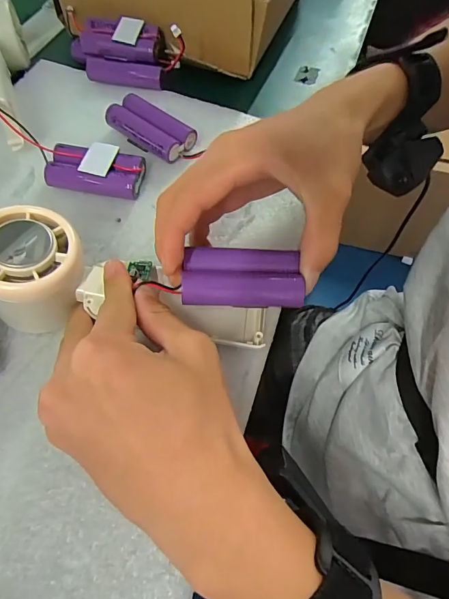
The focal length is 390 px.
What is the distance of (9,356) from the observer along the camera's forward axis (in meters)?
0.23

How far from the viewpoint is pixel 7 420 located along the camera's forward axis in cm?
21.0

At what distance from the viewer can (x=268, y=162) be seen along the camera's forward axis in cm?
18.9

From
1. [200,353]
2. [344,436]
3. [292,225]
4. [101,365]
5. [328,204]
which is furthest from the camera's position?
[344,436]

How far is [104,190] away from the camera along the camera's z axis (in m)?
0.28

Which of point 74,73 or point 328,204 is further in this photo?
point 74,73

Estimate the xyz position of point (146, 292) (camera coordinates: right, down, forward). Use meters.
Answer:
(-0.041, -0.004, 0.205)

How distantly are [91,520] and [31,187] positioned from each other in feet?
0.75

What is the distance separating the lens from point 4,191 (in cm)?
28.9

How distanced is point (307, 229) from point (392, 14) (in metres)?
1.14

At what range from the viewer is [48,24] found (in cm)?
40.1

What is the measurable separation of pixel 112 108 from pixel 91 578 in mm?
304

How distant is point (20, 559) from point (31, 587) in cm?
1.3

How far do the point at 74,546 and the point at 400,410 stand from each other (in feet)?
0.80

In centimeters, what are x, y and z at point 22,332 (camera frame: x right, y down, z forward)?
(-12.2, 2.0, 23.4)

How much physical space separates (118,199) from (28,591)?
0.23m

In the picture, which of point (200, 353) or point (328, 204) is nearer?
point (200, 353)

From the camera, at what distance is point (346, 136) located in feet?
0.69

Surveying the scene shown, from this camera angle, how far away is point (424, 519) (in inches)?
11.46

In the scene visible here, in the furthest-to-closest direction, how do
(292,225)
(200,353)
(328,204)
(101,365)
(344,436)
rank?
(344,436) > (292,225) > (328,204) > (200,353) > (101,365)

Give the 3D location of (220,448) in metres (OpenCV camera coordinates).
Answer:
(-0.002, 0.061, 0.159)

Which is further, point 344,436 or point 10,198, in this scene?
point 344,436

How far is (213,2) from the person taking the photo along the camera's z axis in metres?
0.32
